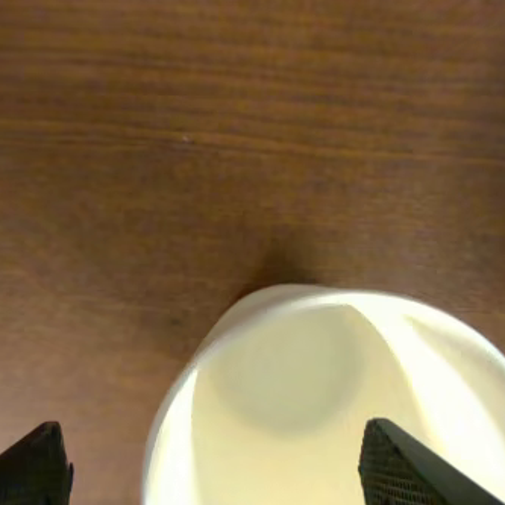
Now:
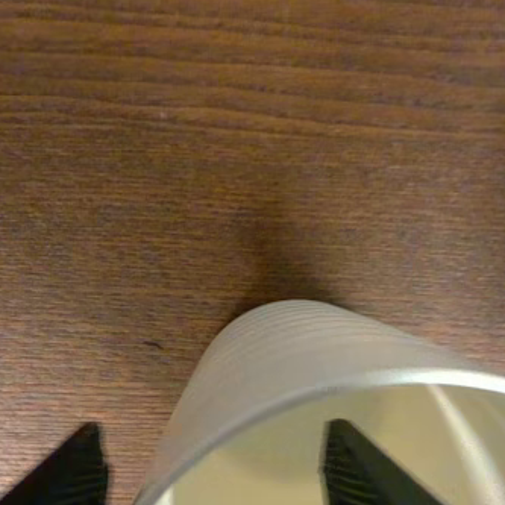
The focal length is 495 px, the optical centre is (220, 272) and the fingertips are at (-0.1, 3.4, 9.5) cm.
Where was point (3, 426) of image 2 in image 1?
[49, 390]
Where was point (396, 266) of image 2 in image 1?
[370, 260]
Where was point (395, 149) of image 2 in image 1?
[368, 167]
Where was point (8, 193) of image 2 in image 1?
[61, 199]
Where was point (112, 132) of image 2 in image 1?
[145, 152]
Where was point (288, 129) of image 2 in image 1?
[283, 151]
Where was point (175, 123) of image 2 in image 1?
[194, 145]
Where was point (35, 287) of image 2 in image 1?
[81, 274]
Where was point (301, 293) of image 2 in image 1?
[293, 281]
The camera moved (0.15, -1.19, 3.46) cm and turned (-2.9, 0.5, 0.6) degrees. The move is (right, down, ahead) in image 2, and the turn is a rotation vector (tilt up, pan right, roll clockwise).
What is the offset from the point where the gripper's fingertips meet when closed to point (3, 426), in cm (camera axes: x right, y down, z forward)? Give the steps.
In image 1: (49, 390)
Lens distortion: small
Without the rotation = (49, 390) rotated by (2.9, -0.5, -0.6) degrees = (47, 366)
Parallax in y = 366 - 426 = -60 px
Pixels from centre = 366 - 272 = 94 px
Depth = (focal length * move down - pixels from centre * move ahead) / parallax = (495 * (-1.19) - 94 * 3.46) / (-60) = (-589.05 - 325.24) / (-60) = -914.29 / (-60) = 15.2 cm
Right of the camera = (x - centre x) * depth / focal length = (3 - 220) * 15.2 / 495 = -6.7 cm
Down from the camera = (y - centre y) * depth / focal length = (426 - 272) * 15.2 / 495 = 4.7 cm
Offset = (right, down, depth) - fingertips = (-6.7, 4.7, 15.2) - (-0.1, 3.4, 9.5) = (-6.6, 1.3, 5.7) cm
Would the fingertips close on that exact spot? no
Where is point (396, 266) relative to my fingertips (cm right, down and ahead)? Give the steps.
In image 1: (370, 260)
Lens distortion: small
Without the rotation = (370, 260) rotated by (2.9, -0.5, -0.6) degrees = (365, 233)
Parallax in y = 233 - 266 = -33 px
Pixels from centre = 233 - 272 = -39 px
Depth = (focal length * move down - pixels from centre * move ahead) / parallax = (495 * (-1.19) - (-39) * 3.46) / (-33) = (-589.05 - (-134.94)) / (-33) = -454.11 / (-33) = 13.8 cm
Right of the camera = (x - centre x) * depth / focal length = (396 - 220) * 13.8 / 495 = 4.9 cm
Down from the camera = (y - centre y) * depth / focal length = (266 - 272) * 13.8 / 495 = -0.2 cm
Offset = (right, down, depth) - fingertips = (4.9, -0.2, 13.8) - (-0.1, 3.4, 9.5) = (5.0, -3.6, 4.3) cm
Would the fingertips close on that exact spot? no
